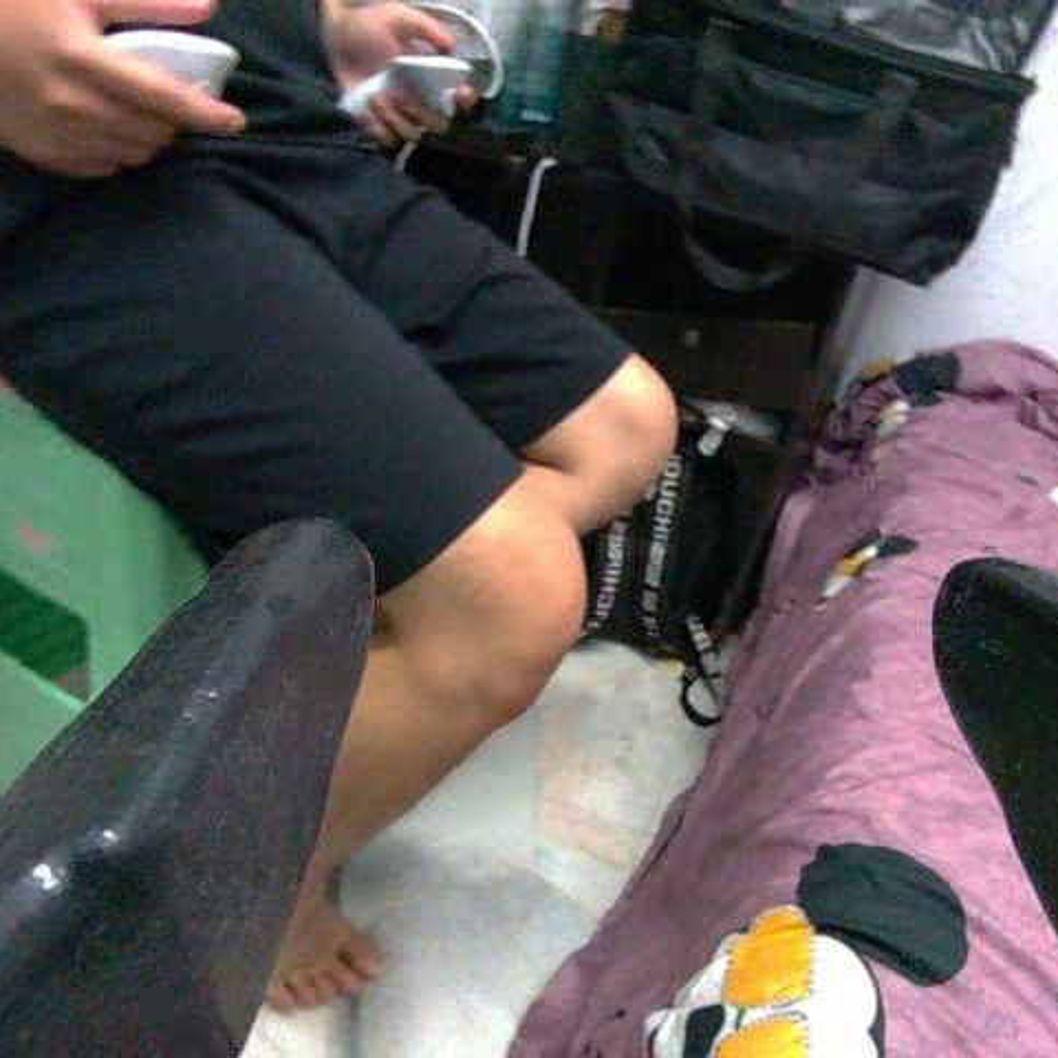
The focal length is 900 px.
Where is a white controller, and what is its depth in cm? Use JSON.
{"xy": [433, 78], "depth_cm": 72.0}
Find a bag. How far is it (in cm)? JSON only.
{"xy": [845, 131], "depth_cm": 90.3}
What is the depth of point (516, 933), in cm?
91.2
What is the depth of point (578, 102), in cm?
104.6
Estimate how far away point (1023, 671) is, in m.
0.085
